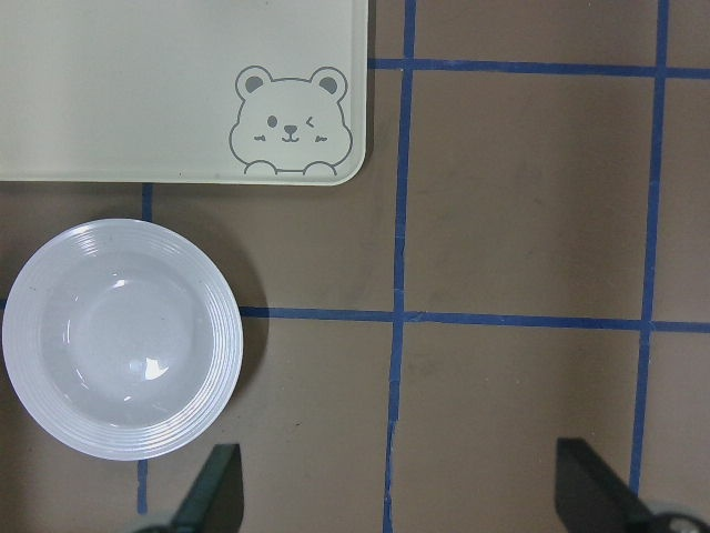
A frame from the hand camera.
Question: Which direction and how far sideways to align the fingertips with the white round plate at pixel [33, 334]?
[a] right by 316 mm
[b] left by 316 mm
Answer: [b]

Question: How far does the hand need to go straight ahead to be even with the white round plate at pixel [33, 334]?
[a] 312 mm
[b] 517 mm
[c] 859 mm
[d] 1425 mm
Answer: [a]

